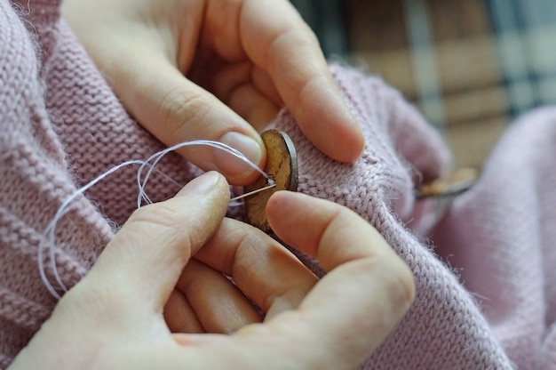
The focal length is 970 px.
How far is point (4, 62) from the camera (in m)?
0.272
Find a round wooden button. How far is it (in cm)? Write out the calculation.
Position in the image: (276, 172)
Endpoints: (256, 226), (286, 134)
Apparent size = sqrt((286 - 256)^2 + (226 - 134)^2) = 97 px
Actual size: about 2.9 cm
Depth = focal length * actual size / apparent size = 970 * 2.9 / 97 = 29.0 cm
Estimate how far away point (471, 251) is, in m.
0.383
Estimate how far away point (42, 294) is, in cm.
27.6
